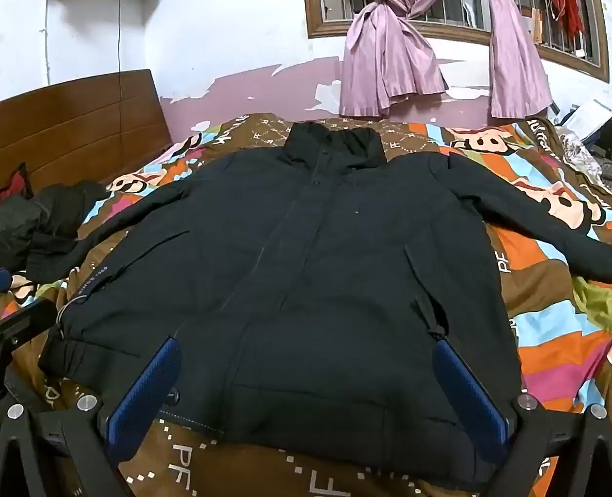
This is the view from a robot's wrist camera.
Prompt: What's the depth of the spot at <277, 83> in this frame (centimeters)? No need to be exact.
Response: 128 cm

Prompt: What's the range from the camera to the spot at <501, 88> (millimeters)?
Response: 1037 mm

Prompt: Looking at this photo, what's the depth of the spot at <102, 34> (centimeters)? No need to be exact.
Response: 87 cm

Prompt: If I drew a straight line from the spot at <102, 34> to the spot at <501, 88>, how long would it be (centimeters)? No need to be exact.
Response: 189 cm

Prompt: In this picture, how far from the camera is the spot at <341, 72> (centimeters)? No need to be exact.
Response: 121 cm

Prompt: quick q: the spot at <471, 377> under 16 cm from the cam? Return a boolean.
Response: True

